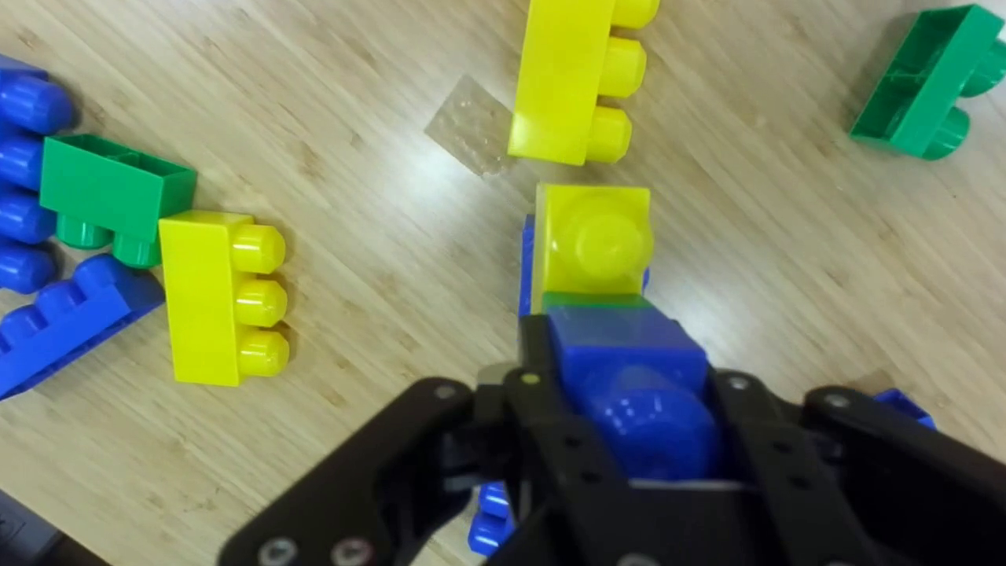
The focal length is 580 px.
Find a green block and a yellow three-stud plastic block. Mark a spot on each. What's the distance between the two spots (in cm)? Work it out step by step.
Green block: at (113, 189), depth ≈ 29.5 cm
Yellow three-stud plastic block: at (218, 248), depth ≈ 30.1 cm
Offset across the image ≈ 5.8 cm
Depth offset = 30.1 - 29.5 = 0.6 cm
Straight-line distance = sqrt(offset across the image^2 + depth offset^2) = sqrt(5.8^2 + 0.6^2) = 5.8 cm
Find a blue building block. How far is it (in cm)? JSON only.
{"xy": [89, 305], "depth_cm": 31.5}
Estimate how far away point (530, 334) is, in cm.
15.0
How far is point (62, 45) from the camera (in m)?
0.30
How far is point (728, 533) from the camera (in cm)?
8.6
